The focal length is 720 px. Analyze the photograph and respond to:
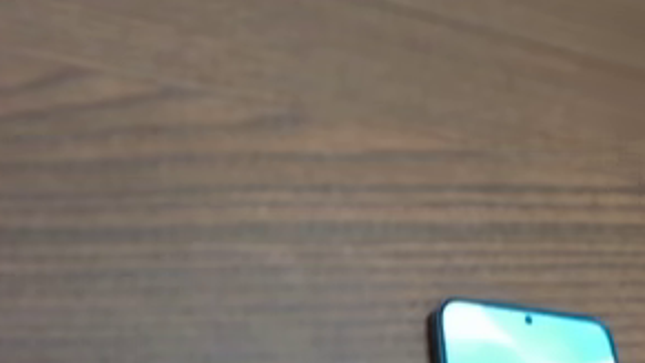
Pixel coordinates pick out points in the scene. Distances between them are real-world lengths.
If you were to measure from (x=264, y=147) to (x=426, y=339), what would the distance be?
0.098 metres

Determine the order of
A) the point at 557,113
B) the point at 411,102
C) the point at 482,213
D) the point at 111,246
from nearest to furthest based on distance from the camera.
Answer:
the point at 111,246 → the point at 482,213 → the point at 411,102 → the point at 557,113

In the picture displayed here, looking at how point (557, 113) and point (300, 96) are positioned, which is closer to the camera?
point (300, 96)

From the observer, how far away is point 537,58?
387mm

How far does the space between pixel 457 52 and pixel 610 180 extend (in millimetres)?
101

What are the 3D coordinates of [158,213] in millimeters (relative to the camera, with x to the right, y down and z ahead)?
(-54, 11, 256)

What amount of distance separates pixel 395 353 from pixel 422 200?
0.073m

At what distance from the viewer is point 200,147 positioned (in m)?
0.279

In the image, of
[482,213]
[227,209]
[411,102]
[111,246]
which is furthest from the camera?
[411,102]

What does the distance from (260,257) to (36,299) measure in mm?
70

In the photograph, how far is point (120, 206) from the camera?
0.253m

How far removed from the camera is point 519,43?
391mm

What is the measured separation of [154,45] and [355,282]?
0.127 m

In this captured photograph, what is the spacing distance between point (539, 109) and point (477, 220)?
0.093 metres

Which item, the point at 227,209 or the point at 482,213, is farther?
the point at 482,213

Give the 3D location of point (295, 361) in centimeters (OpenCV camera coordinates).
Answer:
(-0.8, 5.8, 23.3)

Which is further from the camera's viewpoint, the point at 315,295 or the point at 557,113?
the point at 557,113

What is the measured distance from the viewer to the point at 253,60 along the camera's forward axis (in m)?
0.318

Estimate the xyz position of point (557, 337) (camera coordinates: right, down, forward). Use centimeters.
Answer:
(8.8, 5.9, 25.8)

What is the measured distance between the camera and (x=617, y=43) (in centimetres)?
42.6

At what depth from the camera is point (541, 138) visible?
1.133 feet

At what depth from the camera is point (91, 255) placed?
23.8cm

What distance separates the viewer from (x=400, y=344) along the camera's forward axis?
24.8 centimetres
